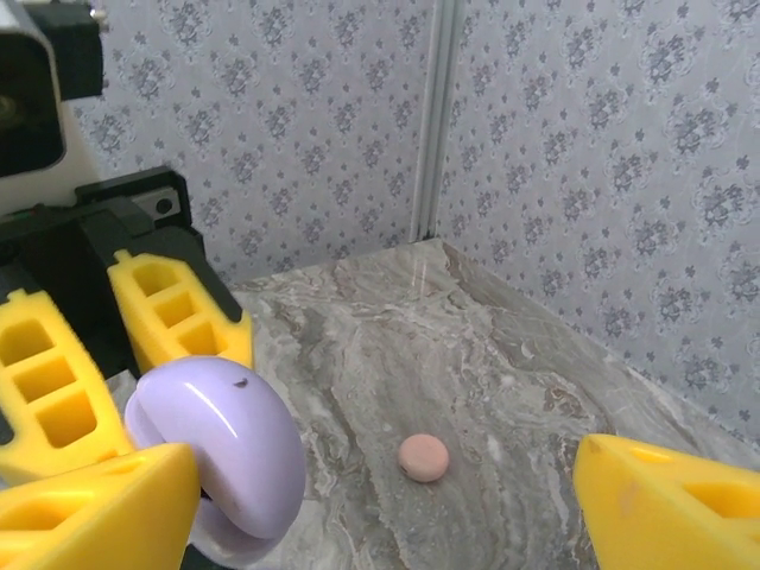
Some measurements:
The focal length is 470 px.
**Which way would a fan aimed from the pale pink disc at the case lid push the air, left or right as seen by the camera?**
Left

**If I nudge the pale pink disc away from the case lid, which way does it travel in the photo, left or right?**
Right

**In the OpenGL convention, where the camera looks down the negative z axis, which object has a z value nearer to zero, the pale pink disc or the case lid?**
The case lid

